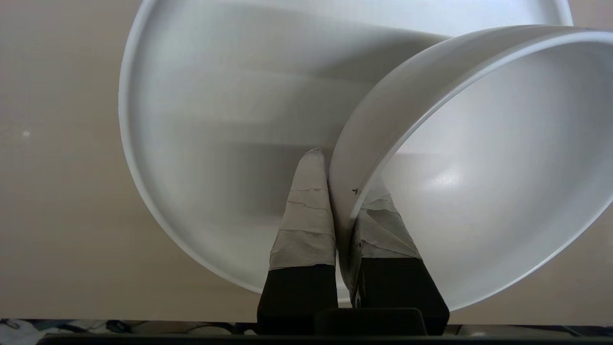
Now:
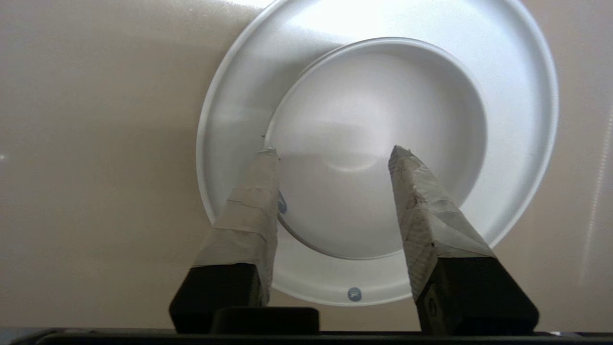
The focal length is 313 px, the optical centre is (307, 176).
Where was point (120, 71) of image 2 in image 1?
[29, 49]
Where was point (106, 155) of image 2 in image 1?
[34, 144]
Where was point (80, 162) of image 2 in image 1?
[8, 153]
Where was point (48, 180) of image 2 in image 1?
out of view
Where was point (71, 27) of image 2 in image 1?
out of view
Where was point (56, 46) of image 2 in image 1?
out of view
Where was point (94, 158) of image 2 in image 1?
[22, 149]
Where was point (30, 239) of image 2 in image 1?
out of view
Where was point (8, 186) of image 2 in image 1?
out of view
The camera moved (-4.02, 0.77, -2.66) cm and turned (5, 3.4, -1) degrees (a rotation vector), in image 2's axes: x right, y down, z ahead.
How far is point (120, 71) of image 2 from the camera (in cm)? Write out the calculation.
Same point in image 1: (29, 49)
Lens distortion: small
Corrected for the turn = (29, 49) rotated by (-5, -3.4, 1) degrees = (6, 69)
Shift in x = 6 - 120 = -114 px
Pixels from centre = 6 - 307 = -301 px
Depth = (focal length × move right - pixels from centre × move ahead) / shift = (313 × (-4.02) - (-301) × (-2.66)) / (-114) = (-1258.26 - 800.66) / (-114) = -2058.92 / (-114) = 18.1 cm
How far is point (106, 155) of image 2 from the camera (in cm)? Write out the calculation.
Same point in image 1: (34, 144)
Lens distortion: small
Corrected for the turn = (34, 144) rotated by (-5, -3.4, 1) degrees = (2, 165)
Shift in x = 2 - 106 = -104 px
Pixels from centre = 2 - 307 = -305 px
Depth = (focal length × move right - pixels from centre × move ahead) / shift = (313 × (-4.02) - (-305) × (-2.66)) / (-104) = (-1258.26 - 811.3) / (-104) = -2069.56 / (-104) = 19.9 cm
